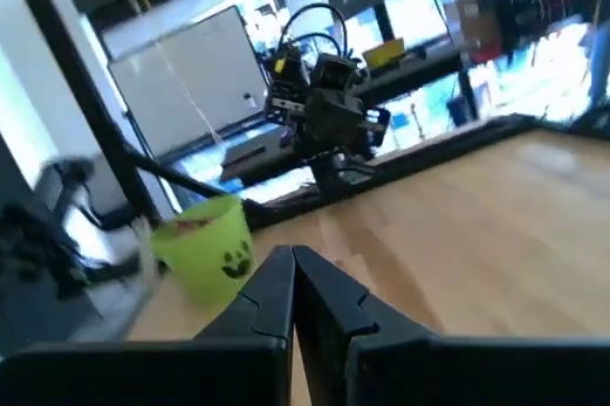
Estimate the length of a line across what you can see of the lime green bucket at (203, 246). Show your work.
Real size ≈ 12.0 cm
Opposite edges: (172, 272), (251, 236)
Size in the image = sqrt((251 - 172)^2 + (272 - 236)^2) = 87 px
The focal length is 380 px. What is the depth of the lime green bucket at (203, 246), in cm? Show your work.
Depth = focal length * real size / size in the image = 380 * 12.0 / 87 = 52.4 cm
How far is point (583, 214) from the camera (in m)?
0.398
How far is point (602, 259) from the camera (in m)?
0.333
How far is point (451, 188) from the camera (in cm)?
58.2
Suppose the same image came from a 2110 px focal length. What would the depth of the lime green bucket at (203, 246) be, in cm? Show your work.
Depth = focal length * real size / size in the image = 2110 * 12.0 / 87 = 291.0 cm
